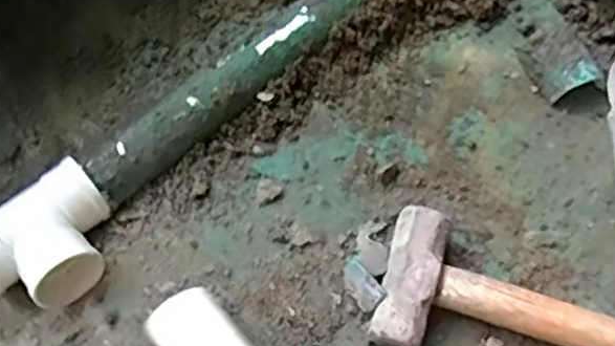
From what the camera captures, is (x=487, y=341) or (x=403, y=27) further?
(x=403, y=27)

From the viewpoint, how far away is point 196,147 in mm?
583

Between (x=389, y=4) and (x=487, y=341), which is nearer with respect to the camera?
(x=487, y=341)

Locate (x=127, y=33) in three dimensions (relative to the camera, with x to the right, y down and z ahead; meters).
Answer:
(-0.157, -0.121, 0.631)

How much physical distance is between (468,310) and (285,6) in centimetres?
30.5

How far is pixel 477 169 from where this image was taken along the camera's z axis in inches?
23.01

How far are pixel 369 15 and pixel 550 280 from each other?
264 mm

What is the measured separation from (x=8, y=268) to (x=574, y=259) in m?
0.426

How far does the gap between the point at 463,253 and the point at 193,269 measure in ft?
0.689

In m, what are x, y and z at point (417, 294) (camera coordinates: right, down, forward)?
(0.078, 0.086, 0.502)

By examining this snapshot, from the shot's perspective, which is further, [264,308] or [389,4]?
[389,4]

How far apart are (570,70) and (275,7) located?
25.5 centimetres

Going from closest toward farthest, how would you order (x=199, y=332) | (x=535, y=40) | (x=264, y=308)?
(x=199, y=332), (x=264, y=308), (x=535, y=40)

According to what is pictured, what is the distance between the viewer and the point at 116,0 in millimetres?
642

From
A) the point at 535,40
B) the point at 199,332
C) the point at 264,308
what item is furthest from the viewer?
the point at 535,40

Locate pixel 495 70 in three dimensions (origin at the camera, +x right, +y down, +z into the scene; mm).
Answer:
(162, -87, 626)

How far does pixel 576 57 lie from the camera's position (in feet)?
1.963

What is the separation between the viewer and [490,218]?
56.8cm

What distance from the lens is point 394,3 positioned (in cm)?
62.1

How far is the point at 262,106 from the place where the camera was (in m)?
0.592

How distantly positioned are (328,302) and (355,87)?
0.625 feet

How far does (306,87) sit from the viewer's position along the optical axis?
60.8cm

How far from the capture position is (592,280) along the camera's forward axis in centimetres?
54.5
